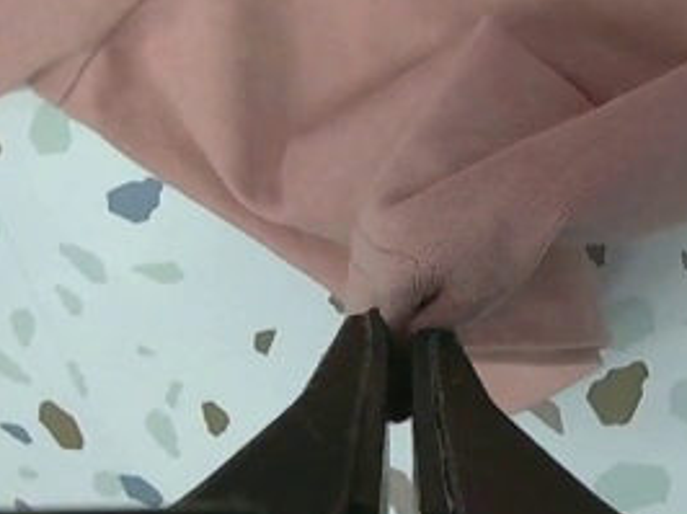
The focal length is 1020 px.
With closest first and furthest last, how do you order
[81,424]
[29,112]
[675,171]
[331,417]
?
[331,417], [675,171], [29,112], [81,424]

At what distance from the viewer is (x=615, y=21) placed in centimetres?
18.8

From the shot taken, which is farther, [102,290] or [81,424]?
[81,424]

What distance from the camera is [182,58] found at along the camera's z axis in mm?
231

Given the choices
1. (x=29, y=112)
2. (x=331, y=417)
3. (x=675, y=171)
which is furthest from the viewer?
(x=29, y=112)

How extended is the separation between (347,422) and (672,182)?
0.332 feet

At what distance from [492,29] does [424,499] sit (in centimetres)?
12.4

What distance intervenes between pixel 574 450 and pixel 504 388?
30mm

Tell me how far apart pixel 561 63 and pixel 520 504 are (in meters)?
0.131

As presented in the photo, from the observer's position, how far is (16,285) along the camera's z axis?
0.299 metres

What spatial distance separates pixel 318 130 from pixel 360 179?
0.016 meters

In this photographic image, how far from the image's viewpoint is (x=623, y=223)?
0.184 metres

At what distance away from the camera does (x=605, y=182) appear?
168 mm

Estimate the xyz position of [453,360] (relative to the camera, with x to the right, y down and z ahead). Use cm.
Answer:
(1.3, 1.2, 12.2)

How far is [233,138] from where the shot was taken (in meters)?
0.227

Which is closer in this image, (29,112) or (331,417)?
(331,417)

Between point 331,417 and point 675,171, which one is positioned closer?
point 331,417

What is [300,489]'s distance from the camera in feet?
0.278

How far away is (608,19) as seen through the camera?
18.9 centimetres

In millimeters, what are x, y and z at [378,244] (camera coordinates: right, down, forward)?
(6, -2, 157)

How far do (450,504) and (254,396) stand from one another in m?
0.206

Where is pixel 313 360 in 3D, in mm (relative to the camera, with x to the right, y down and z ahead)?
(-7, 27, 268)

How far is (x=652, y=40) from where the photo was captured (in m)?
0.187
